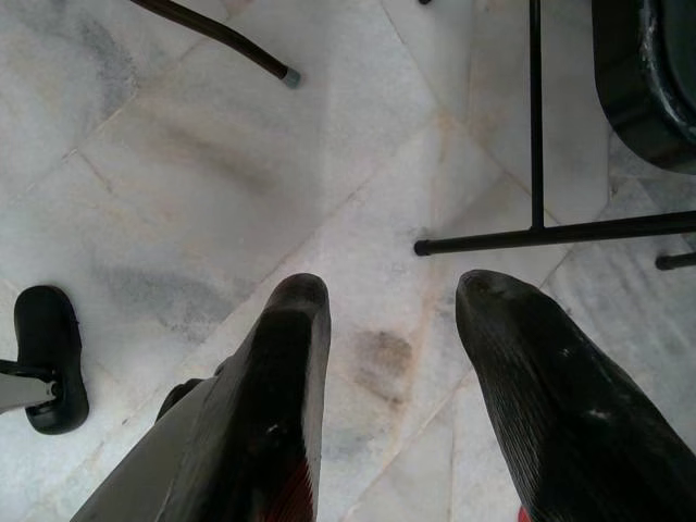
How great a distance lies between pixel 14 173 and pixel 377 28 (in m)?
0.573

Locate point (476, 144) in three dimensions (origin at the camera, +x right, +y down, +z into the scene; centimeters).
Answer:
(21.1, -18.7, 71.2)

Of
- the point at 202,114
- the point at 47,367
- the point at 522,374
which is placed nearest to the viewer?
the point at 522,374

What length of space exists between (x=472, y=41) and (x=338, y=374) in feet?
1.905

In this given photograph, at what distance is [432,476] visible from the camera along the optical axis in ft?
2.193

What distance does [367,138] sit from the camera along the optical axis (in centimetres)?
68.1

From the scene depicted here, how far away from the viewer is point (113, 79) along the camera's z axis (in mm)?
630

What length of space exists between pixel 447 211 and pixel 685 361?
50.2 centimetres

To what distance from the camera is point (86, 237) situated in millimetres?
611

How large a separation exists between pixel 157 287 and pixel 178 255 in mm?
54

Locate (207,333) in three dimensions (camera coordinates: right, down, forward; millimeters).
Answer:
(-200, 105, 627)

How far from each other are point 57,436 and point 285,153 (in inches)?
19.68

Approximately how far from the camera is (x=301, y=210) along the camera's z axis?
658 millimetres

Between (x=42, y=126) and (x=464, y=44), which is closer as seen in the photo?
(x=42, y=126)

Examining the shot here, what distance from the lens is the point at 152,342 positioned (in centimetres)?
61.5

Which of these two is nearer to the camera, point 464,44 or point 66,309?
point 66,309

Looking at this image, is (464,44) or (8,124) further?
(464,44)

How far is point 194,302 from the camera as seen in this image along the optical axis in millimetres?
626

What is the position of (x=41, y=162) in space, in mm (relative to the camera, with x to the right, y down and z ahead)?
(-425, -135, 609)

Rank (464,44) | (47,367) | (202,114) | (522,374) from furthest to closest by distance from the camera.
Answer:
1. (464,44)
2. (202,114)
3. (47,367)
4. (522,374)

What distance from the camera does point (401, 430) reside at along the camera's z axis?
2.180ft

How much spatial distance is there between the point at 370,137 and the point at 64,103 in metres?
0.441

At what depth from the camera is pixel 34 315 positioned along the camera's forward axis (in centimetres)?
57.6
